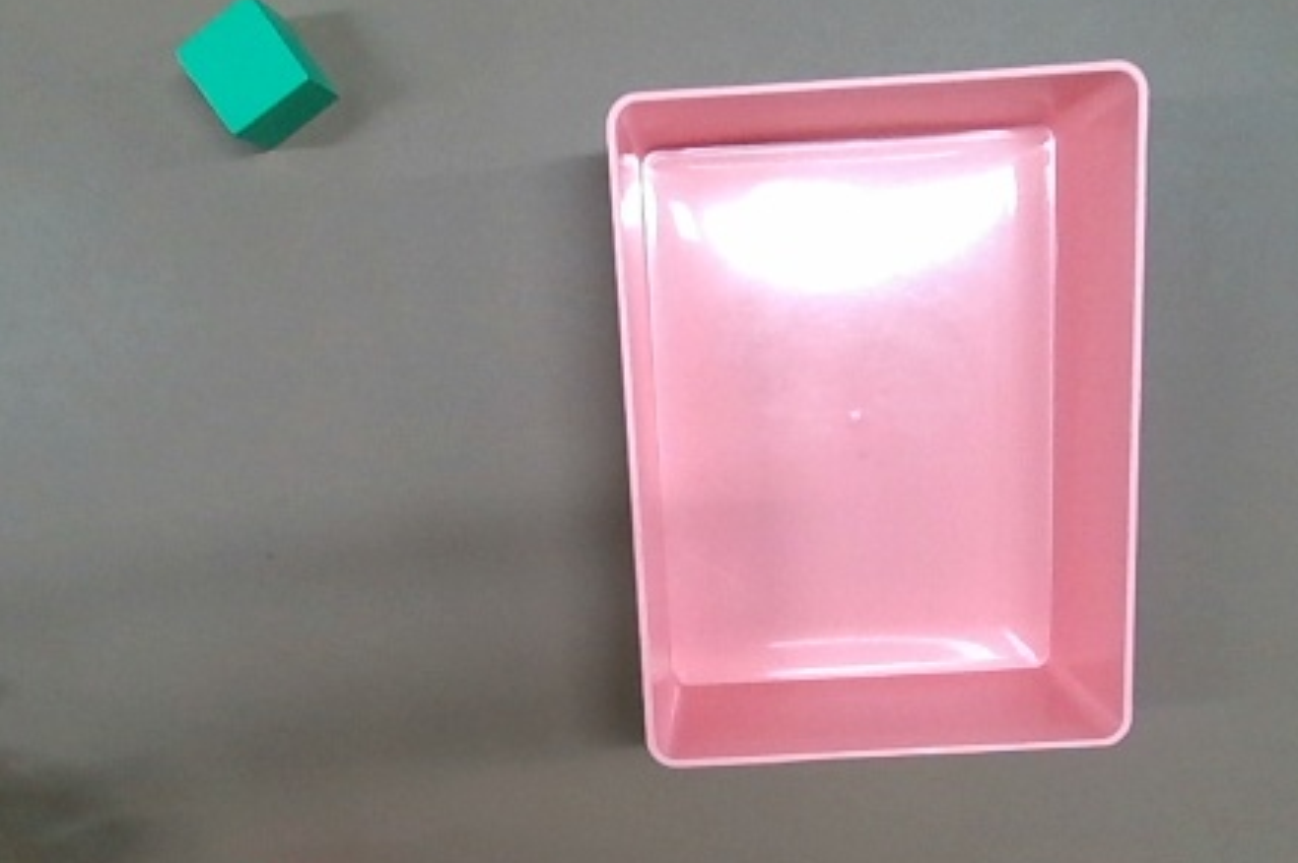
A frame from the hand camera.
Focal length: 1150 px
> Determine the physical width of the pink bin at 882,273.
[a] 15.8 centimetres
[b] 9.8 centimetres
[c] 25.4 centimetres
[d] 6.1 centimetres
[c]
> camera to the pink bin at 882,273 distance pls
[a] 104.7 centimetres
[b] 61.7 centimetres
[b]
